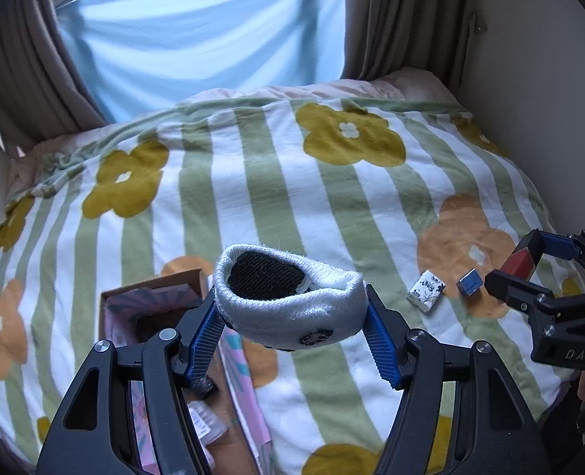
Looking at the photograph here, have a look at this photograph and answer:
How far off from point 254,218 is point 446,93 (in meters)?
0.820

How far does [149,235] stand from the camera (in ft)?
1.304

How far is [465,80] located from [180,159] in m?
1.109

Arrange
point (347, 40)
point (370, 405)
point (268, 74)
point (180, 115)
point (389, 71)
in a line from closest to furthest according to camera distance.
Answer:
point (370, 405) → point (180, 115) → point (347, 40) → point (389, 71) → point (268, 74)

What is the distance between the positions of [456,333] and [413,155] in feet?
1.258

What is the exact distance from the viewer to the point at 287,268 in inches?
3.74

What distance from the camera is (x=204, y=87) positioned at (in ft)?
2.572

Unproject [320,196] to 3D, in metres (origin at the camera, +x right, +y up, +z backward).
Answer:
(0.052, 0.076, -0.436)

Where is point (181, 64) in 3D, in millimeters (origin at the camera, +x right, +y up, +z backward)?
(-426, 650, -672)

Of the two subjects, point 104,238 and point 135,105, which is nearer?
point 104,238

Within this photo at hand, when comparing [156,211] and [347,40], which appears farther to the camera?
[347,40]

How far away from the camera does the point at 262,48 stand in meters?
0.714

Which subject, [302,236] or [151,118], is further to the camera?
[151,118]

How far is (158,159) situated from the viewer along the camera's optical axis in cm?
50.0

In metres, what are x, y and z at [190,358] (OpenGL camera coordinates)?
(-0.033, -0.040, -0.067)

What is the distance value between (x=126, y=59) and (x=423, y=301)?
3.769 feet

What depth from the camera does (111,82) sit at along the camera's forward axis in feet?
1.939

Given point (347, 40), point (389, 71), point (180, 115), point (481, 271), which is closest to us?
point (481, 271)

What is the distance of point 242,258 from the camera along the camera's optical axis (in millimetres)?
92

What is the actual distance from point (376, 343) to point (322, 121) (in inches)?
21.64

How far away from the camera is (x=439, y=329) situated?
32.4cm

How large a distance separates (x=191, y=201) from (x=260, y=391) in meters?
0.350

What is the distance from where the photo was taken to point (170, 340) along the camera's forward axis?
69 mm
